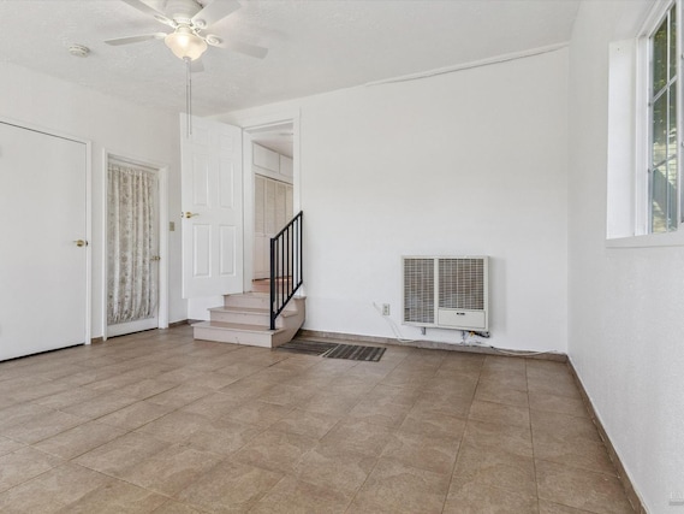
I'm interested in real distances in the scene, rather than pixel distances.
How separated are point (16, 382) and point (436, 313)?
3.41m

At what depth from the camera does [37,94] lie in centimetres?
354

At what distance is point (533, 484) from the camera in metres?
1.59

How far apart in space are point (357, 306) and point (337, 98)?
2.27 meters

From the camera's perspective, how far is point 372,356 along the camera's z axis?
3472 millimetres

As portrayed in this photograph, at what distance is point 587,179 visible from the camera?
2479mm

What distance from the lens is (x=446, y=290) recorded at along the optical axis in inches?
139

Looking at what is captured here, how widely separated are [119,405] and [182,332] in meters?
2.21

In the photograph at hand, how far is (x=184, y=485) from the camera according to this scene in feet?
5.02

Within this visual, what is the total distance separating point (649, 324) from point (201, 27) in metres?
2.97

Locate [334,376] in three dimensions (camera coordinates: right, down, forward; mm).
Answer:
(-59, 912, 2937)

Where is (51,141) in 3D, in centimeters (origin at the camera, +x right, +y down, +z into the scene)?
(-283, -112, 362)

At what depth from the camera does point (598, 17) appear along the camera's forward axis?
2.20 metres

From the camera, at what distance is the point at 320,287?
14.0 feet

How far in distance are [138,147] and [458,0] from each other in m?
3.67

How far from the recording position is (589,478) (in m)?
1.63

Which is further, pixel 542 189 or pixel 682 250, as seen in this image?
pixel 542 189

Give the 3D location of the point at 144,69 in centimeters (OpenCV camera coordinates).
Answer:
(-187, -177, 355)

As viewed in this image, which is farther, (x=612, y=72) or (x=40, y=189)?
(x=40, y=189)

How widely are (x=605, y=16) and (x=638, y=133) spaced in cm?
72

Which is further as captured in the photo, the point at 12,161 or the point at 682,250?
the point at 12,161

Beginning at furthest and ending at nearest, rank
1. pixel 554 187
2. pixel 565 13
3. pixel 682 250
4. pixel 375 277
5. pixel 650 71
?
pixel 375 277 > pixel 554 187 > pixel 565 13 > pixel 650 71 > pixel 682 250

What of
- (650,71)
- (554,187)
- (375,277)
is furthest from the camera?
(375,277)
